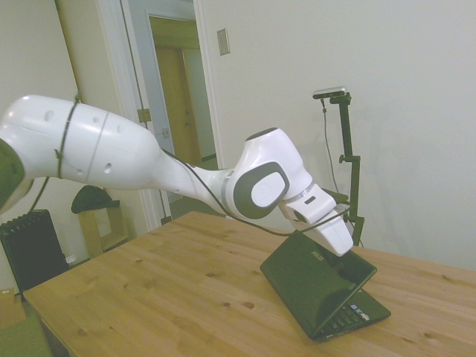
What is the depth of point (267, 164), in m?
0.505
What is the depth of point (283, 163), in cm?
52.4
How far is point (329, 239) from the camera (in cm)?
50.5
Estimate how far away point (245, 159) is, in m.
0.518
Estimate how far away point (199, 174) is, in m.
0.574
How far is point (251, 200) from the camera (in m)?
0.483
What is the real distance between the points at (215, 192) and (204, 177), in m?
0.044
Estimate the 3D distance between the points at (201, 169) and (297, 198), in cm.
19.4
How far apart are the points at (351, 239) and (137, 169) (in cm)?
37.4
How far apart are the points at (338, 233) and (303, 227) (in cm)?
11.4
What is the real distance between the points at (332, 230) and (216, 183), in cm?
22.6
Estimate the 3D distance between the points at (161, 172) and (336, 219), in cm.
31.4
